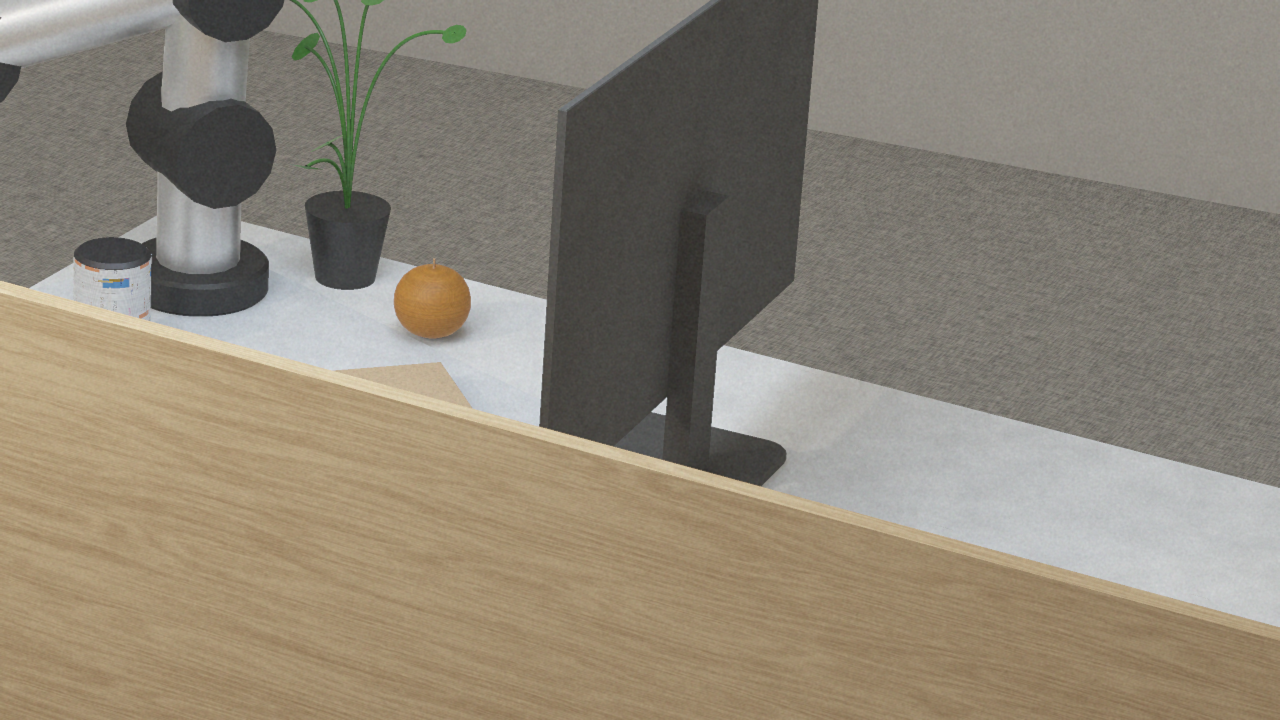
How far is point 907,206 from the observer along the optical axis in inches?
261.21

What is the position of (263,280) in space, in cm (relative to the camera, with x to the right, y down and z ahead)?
(-37.8, -8.0, 403.0)

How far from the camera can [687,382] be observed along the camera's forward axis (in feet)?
11.972

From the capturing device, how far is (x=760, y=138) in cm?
375.3

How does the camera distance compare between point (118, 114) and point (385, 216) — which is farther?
point (118, 114)

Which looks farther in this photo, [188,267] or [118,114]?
[118,114]

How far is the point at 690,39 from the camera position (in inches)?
138.60

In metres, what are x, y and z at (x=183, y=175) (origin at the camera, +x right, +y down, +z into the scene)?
(-0.447, -0.181, 3.927)

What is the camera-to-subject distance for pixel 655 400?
143.35 inches

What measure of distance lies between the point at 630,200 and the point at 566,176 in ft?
0.527

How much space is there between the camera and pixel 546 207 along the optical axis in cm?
652.7

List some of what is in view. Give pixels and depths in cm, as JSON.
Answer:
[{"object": "monitor", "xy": [676, 230], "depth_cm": 359.4}]

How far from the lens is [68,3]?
3895mm

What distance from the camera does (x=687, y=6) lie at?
22.730 feet

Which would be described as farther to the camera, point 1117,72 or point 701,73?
point 1117,72

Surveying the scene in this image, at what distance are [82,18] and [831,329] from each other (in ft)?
7.925

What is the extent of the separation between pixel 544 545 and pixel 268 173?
97.8cm

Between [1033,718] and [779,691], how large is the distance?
207 mm
